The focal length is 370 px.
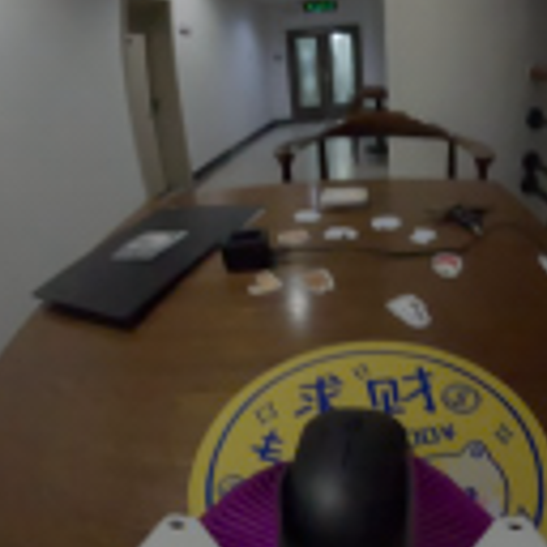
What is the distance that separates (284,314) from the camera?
1.107 ft

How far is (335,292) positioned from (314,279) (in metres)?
0.034

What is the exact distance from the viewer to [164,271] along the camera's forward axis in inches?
16.86

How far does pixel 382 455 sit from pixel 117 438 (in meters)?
0.200

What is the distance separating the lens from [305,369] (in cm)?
26.8

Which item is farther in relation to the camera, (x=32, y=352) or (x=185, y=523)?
(x=32, y=352)

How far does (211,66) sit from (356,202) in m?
4.447

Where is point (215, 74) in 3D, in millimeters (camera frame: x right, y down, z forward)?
(-836, -2522, 4220)

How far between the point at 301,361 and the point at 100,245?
1.421 feet

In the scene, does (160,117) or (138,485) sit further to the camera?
(160,117)

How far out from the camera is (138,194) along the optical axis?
2981 millimetres

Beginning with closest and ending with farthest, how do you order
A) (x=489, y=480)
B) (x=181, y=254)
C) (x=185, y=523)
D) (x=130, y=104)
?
(x=185, y=523) < (x=489, y=480) < (x=181, y=254) < (x=130, y=104)

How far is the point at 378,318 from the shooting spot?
0.309 meters

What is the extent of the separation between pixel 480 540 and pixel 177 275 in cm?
39.0

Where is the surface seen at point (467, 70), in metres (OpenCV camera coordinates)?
(0.709, -0.849, 1.182)

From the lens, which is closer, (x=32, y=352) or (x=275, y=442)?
(x=275, y=442)

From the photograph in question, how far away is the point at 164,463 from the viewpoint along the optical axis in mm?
215

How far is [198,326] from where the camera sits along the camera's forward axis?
34.3 centimetres

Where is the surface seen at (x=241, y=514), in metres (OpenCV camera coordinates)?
(-0.014, 0.076, 0.102)

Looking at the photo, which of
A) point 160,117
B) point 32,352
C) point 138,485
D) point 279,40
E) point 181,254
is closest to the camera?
point 138,485

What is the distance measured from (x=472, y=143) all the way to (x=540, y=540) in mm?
1211

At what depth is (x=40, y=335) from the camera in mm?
389

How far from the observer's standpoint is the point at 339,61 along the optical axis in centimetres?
609.0
